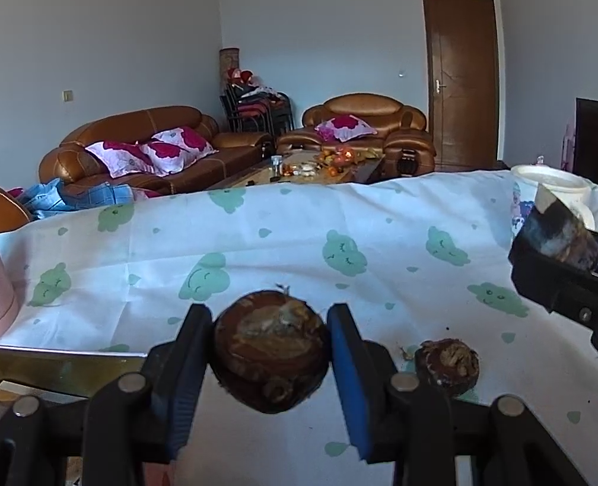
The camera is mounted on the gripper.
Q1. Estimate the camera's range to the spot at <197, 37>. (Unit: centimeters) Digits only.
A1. 367.5

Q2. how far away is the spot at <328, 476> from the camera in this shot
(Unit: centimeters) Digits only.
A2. 16.0

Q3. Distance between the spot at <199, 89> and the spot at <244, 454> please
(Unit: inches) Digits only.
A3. 168.9

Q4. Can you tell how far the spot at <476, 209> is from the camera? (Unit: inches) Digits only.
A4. 16.6

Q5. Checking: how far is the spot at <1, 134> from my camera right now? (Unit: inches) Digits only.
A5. 69.1

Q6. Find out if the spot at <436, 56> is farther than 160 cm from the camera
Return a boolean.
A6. True

